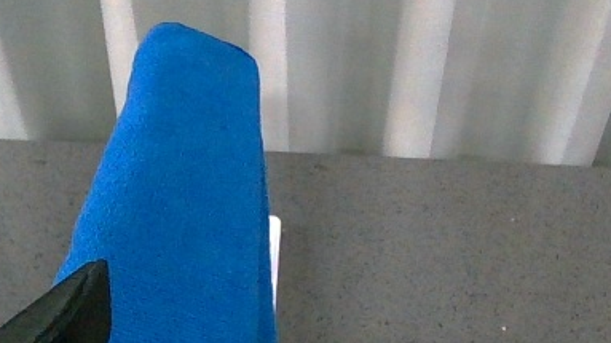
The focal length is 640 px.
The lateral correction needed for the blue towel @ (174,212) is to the left.
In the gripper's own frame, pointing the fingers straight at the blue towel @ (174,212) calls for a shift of 2.8 inches to the left and 4.2 inches down.
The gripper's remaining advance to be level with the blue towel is 6.8 inches.
